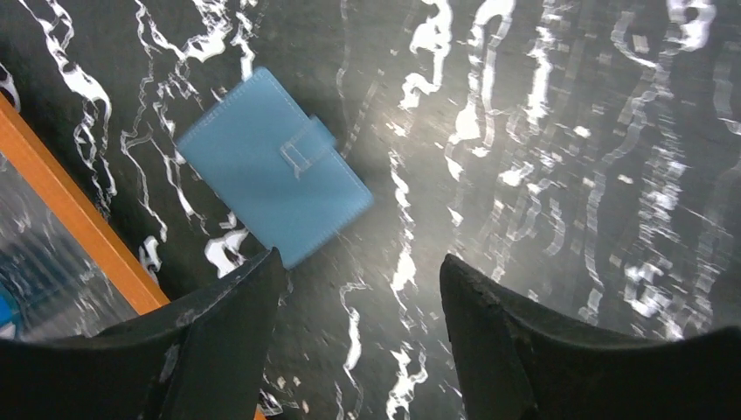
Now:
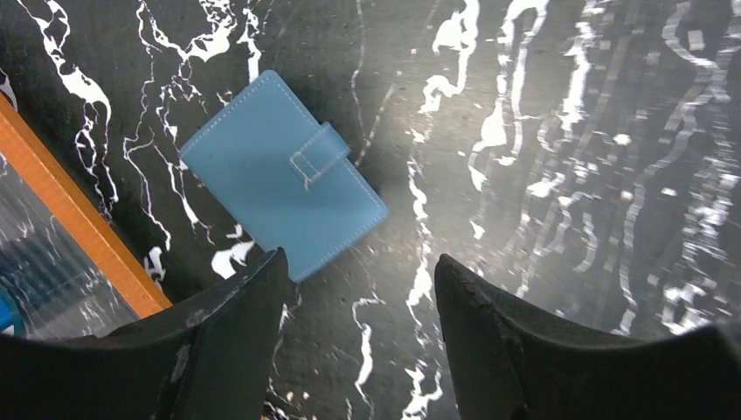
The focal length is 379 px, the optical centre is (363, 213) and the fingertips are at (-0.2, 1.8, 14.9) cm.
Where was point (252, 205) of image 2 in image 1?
[246, 196]
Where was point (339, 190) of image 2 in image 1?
[327, 179]
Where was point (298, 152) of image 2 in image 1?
[289, 143]
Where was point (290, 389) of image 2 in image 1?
[281, 375]
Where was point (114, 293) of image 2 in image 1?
[110, 284]
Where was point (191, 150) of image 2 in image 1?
[189, 143]
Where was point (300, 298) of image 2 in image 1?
[290, 285]
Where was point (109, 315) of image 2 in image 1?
[105, 307]
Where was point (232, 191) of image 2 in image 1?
[227, 182]
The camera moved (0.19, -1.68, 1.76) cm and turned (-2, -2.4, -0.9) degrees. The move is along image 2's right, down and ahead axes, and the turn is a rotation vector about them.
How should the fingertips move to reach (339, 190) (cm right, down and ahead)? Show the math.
Match in image 1: (327, 179)
Lens distortion: small
Without the rotation = (327, 179) rotated by (2, 2.4, 0.9) degrees = (344, 165)
Disparity in y = 165 - 190 = -25 px
Pixels from centre = 165 - 213 = -48 px
Depth = (focal length * move down - pixels from centre * move ahead) / disparity = (379 * (-1.68) - (-48) * 1.76) / (-25) = (-636.72 - (-84.48)) / (-25) = -552.24 / (-25) = 22.1 cm
Right of the camera = (x - centre x) * depth / focal length = (339 - 363) * 22.1 / 379 = -1.4 cm
Down from the camera = (y - centre y) * depth / focal length = (190 - 213) * 22.1 / 379 = -1.3 cm
From the fingertips = (right, down, depth) - fingertips = (-1.4, -1.3, 22.1) - (-0.2, 1.8, 14.9) = (-1.2, -3.1, 7.2) cm
If I closed now, would that point be between the fingertips? no
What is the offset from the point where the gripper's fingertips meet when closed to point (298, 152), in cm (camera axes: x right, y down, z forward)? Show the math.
Match in image 1: (289, 143)
Lens distortion: small
Without the rotation = (289, 143) rotated by (2, 2.4, 0.9) degrees = (306, 129)
Disparity in y = 129 - 152 = -23 px
Pixels from centre = 129 - 213 = -84 px
Depth = (focal length * move down - pixels from centre * move ahead) / disparity = (379 * (-1.68) - (-84) * 1.76) / (-23) = (-636.72 - (-147.84)) / (-23) = -488.88 / (-23) = 21.3 cm
Right of the camera = (x - centre x) * depth / focal length = (298 - 363) * 21.3 / 379 = -3.7 cm
Down from the camera = (y - centre y) * depth / focal length = (152 - 213) * 21.3 / 379 = -3.4 cm
From the fingertips = (right, down, depth) - fingertips = (-3.7, -3.4, 21.3) - (-0.2, 1.8, 14.9) = (-3.5, -5.2, 6.4) cm
If I closed now, would that point be between the fingertips? no
